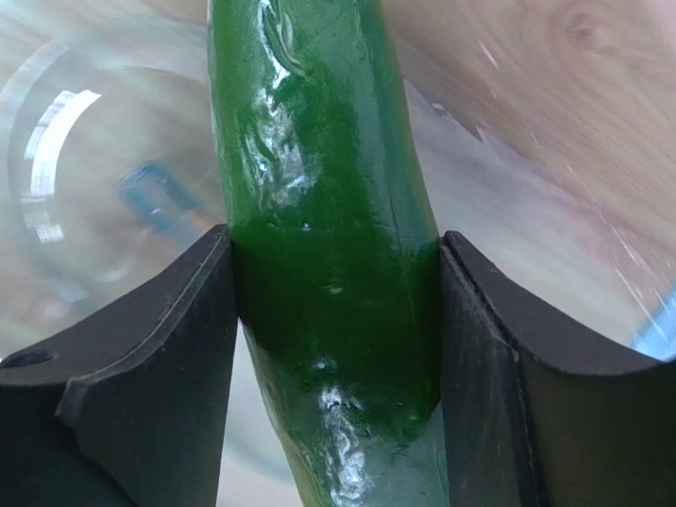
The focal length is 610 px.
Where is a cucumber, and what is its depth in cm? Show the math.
Position in the image: (329, 214)
Opposite edges: (225, 196), (419, 168)
Size in the image = sqrt((419 - 225)^2 + (196 - 168)^2) = 196 px
True size ≈ 4.1 cm
Distance = focal length * true size / size in the image = 610 * 4.1 / 196 = 12.8 cm
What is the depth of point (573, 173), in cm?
20.2
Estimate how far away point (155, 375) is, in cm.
7.9
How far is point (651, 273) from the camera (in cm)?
21.4
